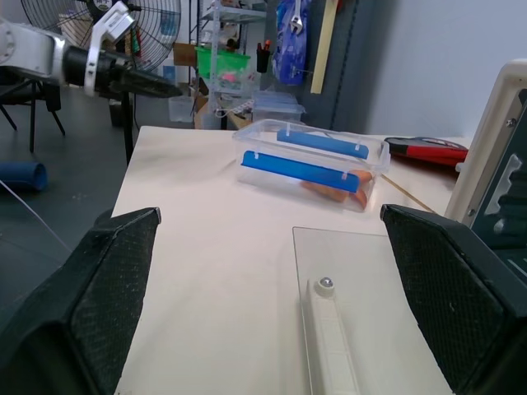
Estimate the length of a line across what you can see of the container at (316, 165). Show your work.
True span ≈ 17.9 cm
Edges: (237, 151), (377, 176)
Span in pixels = √((377 - 237)² + (176 - 151)²) = 142 px
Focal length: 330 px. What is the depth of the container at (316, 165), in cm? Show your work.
Depth = focal length × true span / span in pixels = 330 × 17.9 / 142 = 41.6 cm
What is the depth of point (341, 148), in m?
0.505
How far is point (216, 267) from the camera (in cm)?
28.8
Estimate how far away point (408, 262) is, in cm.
8.7
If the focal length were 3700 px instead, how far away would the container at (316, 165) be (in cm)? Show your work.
Depth = focal length × true span / span in pixels = 3700 × 17.9 / 142 = 466.4 cm
